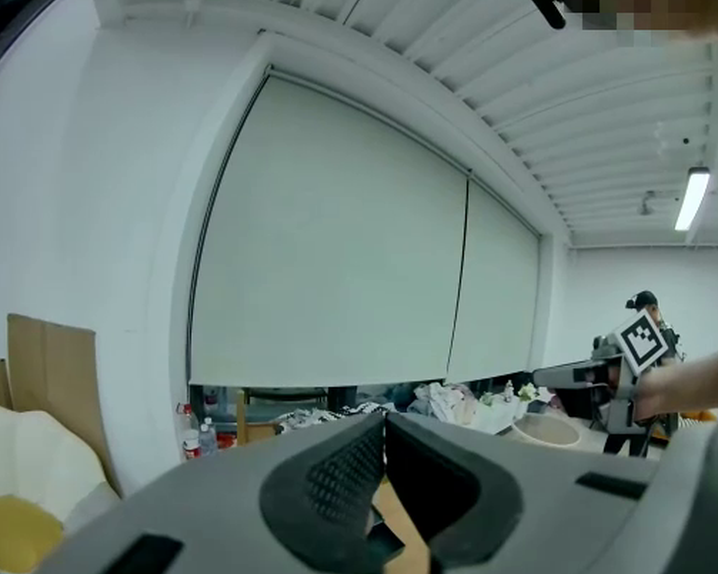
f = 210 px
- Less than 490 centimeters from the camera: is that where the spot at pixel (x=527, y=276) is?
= Yes
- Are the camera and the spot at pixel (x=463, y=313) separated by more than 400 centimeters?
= No
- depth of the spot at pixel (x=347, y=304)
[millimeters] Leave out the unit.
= 1265
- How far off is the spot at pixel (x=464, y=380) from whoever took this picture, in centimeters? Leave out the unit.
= 171.9
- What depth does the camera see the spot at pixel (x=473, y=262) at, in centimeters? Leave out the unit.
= 176.4
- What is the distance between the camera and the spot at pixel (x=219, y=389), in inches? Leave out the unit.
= 51.7
